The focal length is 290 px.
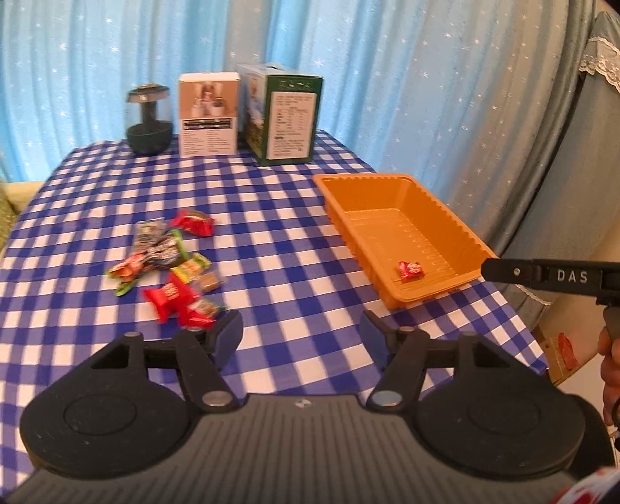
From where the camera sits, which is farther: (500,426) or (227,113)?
(227,113)

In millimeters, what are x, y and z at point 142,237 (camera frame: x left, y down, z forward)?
(225, -11, 366)

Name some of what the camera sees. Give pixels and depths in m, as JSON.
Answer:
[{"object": "green box", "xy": [285, 116], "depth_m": 0.551}, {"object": "dark green jar", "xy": [149, 120], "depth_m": 0.577}, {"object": "white box", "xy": [208, 114], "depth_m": 0.567}, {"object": "checked worktop", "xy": [271, 248], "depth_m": 0.418}, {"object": "blue starred curtain", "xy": [97, 58], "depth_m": 0.624}]

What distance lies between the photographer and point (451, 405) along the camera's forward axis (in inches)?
2.08

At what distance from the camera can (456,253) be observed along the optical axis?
427 mm

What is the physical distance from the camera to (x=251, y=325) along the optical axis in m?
0.32

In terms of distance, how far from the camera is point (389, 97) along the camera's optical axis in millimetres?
844

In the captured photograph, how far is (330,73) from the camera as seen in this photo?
76.2cm

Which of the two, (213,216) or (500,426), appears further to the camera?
(213,216)

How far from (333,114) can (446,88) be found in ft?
1.37

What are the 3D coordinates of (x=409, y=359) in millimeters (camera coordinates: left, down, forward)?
(-32, 34, 77)

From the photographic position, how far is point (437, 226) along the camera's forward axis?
1.527 feet

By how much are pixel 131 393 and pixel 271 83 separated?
55.9 centimetres

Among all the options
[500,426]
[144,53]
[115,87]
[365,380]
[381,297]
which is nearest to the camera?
[500,426]

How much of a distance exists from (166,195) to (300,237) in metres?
0.26

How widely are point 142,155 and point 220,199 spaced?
0.30 metres

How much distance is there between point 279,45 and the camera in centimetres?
74.6

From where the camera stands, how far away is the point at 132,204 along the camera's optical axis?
1.460ft
